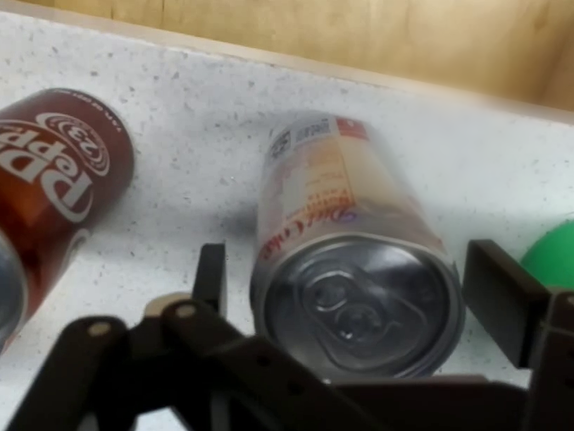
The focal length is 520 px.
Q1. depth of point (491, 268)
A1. 15.1 cm.

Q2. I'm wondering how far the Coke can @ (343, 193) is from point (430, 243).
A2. 2.8 cm.

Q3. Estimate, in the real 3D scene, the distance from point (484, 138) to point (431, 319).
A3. 11.1 cm.

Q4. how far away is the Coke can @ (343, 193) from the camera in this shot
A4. 15.1 cm.

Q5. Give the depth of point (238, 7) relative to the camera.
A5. 34.4 cm.

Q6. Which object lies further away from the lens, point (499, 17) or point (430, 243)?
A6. Point (499, 17).

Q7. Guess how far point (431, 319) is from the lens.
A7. 14.4 cm.

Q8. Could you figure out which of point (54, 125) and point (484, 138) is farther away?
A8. Point (484, 138).

